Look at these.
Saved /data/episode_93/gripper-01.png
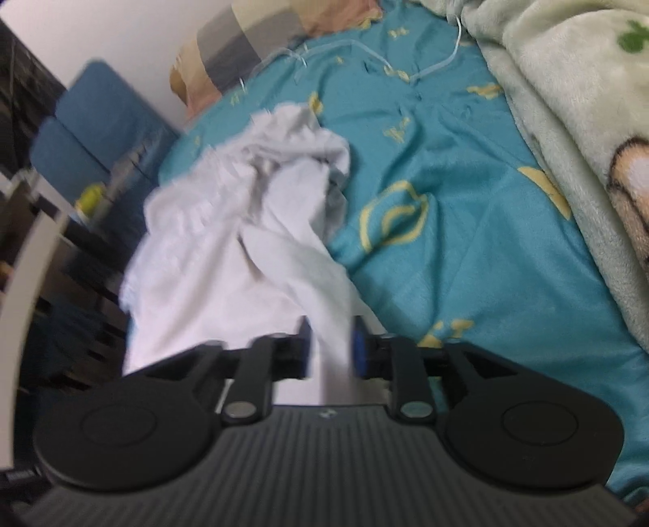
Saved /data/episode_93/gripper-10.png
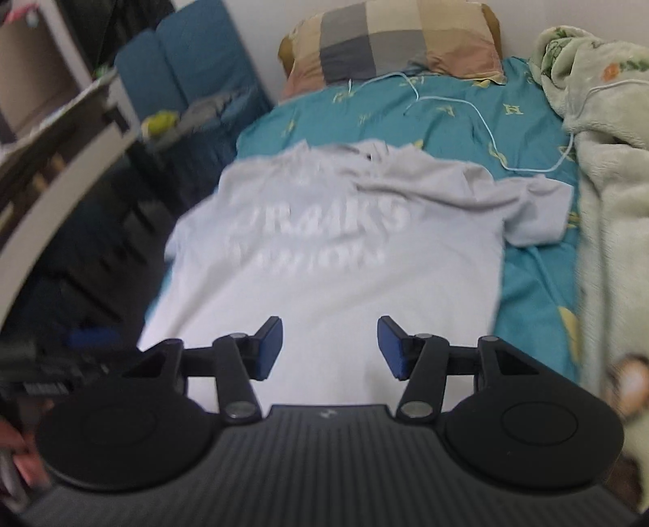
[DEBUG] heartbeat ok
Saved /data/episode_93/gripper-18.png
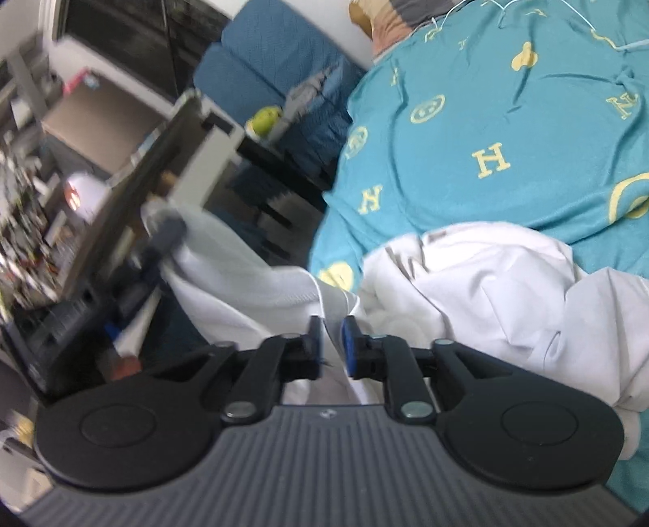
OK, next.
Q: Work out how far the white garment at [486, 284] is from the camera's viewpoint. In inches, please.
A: 6.7 inches
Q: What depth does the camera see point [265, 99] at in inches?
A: 52.2 inches
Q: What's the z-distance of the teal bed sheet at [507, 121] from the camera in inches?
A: 12.3 inches
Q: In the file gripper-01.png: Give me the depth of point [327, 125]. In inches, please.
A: 16.3 inches
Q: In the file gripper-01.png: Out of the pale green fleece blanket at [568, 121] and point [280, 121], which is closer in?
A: the pale green fleece blanket at [568, 121]
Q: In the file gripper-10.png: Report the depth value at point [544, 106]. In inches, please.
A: 19.8 inches
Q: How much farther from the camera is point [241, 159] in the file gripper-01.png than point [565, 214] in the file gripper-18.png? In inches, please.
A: 5.7 inches
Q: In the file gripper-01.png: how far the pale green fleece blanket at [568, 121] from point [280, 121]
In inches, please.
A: 13.9 inches
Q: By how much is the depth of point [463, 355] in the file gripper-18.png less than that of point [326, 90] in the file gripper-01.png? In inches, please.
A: 16.2 inches
